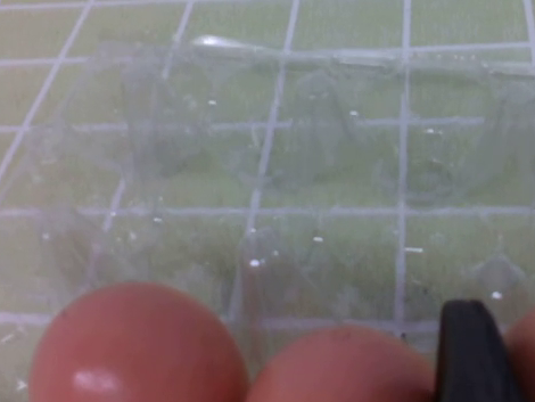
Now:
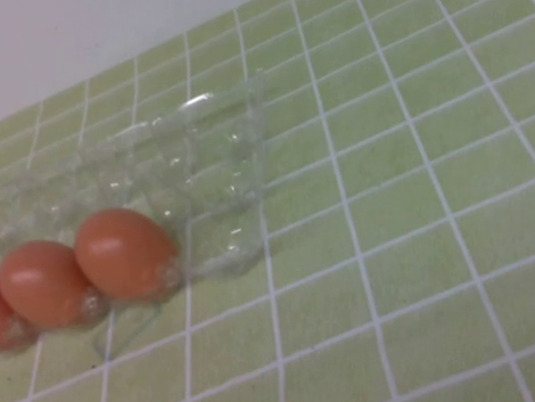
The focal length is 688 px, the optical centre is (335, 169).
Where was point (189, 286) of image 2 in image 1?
out of view
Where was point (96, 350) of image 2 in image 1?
out of view
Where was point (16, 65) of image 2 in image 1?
out of view
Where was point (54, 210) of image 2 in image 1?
[242, 163]
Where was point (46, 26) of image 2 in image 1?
out of view
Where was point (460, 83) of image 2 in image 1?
out of view
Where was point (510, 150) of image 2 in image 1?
out of view
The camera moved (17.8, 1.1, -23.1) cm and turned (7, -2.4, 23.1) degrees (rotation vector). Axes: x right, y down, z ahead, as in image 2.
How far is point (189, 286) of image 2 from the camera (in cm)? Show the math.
Same point in image 1: out of view, so can't triangulate
Estimated depth ≈ 37.1 cm
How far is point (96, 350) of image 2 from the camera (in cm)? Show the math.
Same point in image 1: out of view, so can't triangulate
Estimated depth ≈ 36.7 cm
